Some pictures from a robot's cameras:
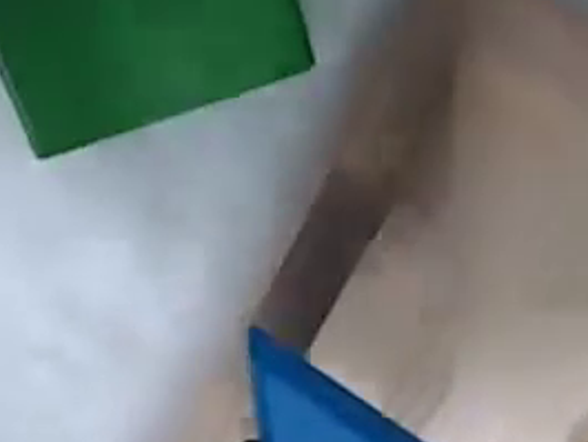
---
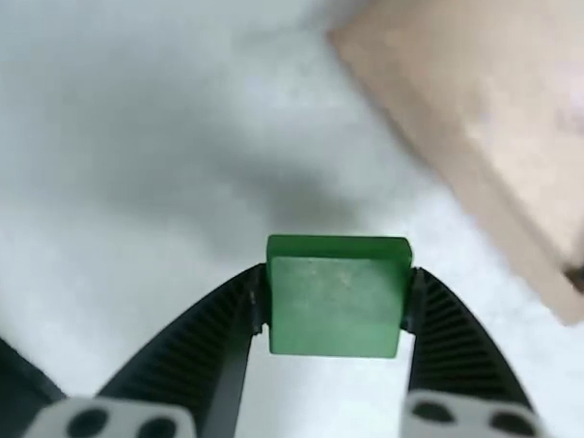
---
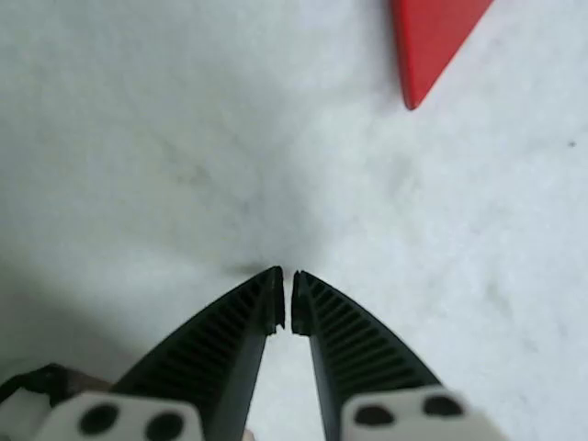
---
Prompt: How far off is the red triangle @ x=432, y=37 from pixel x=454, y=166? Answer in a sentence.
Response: A string stretched from pixel x=454, y=166 to the red triangle @ x=432, y=37 would measure 35 millimetres.

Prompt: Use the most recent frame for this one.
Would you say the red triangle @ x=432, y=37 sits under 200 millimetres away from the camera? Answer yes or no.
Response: yes

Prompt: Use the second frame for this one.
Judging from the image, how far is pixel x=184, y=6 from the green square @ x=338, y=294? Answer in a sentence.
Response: Measured point to point, pixel x=184, y=6 and the green square @ x=338, y=294 are 81 millimetres apart.

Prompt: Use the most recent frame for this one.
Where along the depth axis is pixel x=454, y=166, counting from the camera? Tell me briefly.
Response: Along the camera's viewing axis, pixel x=454, y=166 is 115 millimetres out.

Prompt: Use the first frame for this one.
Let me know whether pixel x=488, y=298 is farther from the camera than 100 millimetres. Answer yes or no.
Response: yes

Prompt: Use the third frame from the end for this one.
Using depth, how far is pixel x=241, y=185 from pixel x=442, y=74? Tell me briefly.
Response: The distance of pixel x=241, y=185 from pixel x=442, y=74 is about 30 millimetres.

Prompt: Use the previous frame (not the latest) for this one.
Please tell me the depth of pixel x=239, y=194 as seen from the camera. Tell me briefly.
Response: Judging by eye, pixel x=239, y=194 is 129 millimetres from the camera.

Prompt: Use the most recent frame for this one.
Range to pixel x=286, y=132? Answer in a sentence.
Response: The distance between the camera and pixel x=286, y=132 comes out to 109 millimetres.

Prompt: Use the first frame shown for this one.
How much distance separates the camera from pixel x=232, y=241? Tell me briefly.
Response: Pixel x=232, y=241 appears at a camera distance of 135 millimetres.

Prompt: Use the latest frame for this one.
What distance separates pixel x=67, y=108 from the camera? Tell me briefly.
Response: Pixel x=67, y=108 is at a depth of 104 millimetres.

